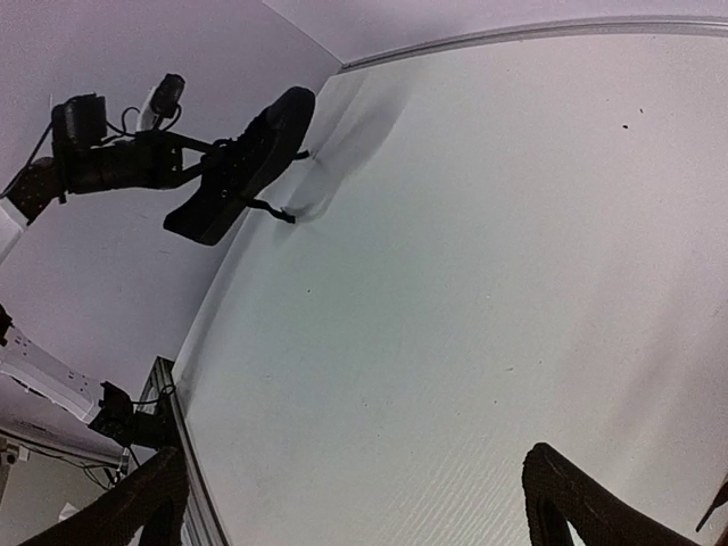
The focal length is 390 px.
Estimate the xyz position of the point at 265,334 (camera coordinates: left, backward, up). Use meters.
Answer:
(0.121, -0.514, -0.082)

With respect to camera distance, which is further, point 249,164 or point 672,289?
point 249,164

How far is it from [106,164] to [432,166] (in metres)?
0.385

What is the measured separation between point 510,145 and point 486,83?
0.107 m

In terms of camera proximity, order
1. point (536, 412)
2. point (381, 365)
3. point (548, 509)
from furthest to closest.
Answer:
point (381, 365) > point (536, 412) > point (548, 509)

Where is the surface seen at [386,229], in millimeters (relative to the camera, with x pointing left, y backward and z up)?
(-32, -412, 47)

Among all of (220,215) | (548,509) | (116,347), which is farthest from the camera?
(116,347)

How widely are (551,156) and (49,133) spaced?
30.18 inches

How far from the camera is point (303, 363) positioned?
16.88 inches

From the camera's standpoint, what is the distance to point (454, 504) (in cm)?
23.7

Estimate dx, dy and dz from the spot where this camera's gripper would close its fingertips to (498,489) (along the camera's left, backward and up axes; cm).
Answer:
(-9.2, -12.6, -9.1)

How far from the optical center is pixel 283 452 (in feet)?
1.283

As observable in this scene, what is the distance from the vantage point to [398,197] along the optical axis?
417 mm

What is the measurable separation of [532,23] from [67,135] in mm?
574

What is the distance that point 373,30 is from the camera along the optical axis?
22.91 inches

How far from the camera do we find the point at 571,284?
241 mm

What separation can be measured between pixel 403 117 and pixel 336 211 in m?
0.150

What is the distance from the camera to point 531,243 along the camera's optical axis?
276 mm

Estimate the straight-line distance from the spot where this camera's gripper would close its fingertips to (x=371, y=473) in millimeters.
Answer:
236

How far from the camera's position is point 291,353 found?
1.485 ft

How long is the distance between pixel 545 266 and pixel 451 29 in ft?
1.337

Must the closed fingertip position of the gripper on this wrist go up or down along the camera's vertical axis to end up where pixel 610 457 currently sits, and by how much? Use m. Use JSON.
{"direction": "down", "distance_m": 0.056}

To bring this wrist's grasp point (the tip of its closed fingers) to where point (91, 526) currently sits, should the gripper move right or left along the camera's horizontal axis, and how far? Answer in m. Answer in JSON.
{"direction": "left", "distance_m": 0.054}

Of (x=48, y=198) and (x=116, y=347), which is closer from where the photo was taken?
(x=48, y=198)

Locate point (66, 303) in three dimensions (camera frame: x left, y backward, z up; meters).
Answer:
(0.564, -0.621, -0.057)

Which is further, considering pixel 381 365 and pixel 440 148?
pixel 440 148

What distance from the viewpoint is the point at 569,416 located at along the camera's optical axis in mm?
208
